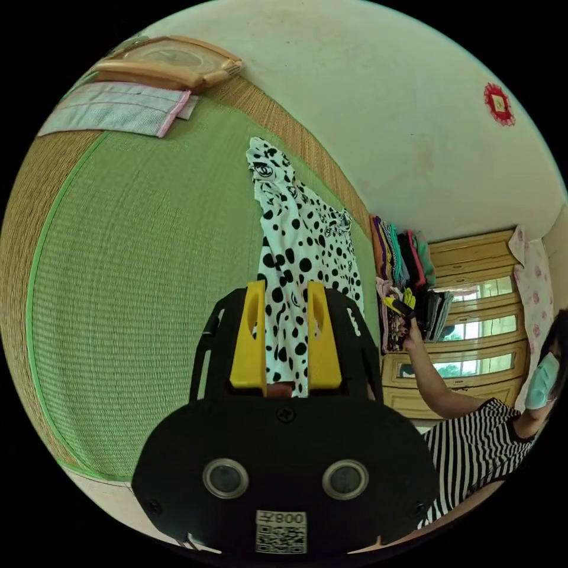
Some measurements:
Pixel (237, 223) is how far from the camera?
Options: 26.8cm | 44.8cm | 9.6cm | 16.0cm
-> 26.8cm
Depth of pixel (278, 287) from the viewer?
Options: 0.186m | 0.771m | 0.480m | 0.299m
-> 0.299m
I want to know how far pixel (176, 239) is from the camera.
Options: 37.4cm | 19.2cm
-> 19.2cm
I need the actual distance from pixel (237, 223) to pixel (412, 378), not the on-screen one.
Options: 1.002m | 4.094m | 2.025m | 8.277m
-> 2.025m
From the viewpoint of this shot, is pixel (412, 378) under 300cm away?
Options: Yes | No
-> Yes
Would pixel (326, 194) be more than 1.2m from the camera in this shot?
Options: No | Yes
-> No
